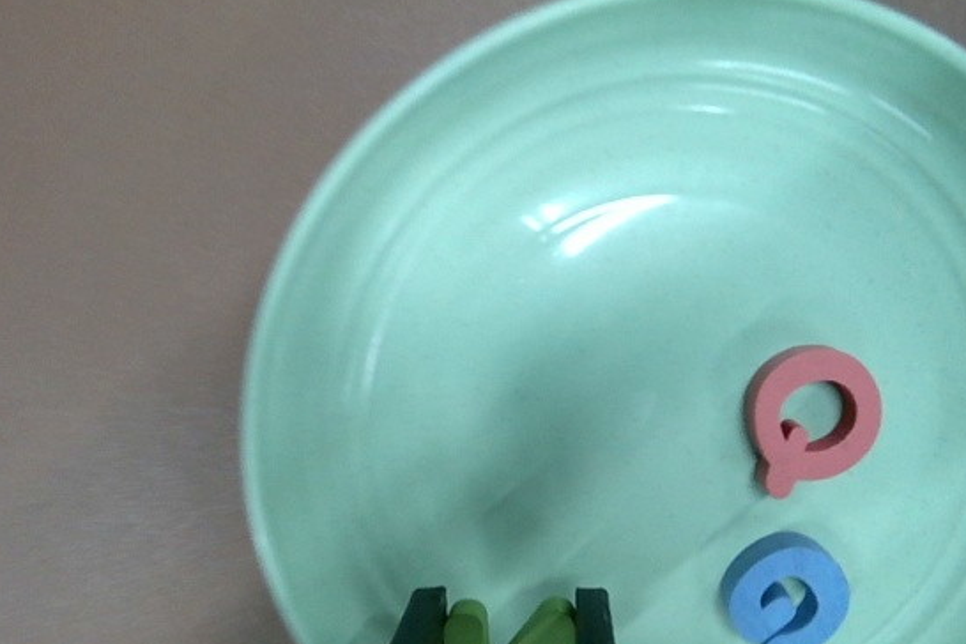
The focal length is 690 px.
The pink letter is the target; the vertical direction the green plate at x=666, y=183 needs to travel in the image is down.
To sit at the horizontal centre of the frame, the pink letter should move left.
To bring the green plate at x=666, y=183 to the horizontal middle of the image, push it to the left.
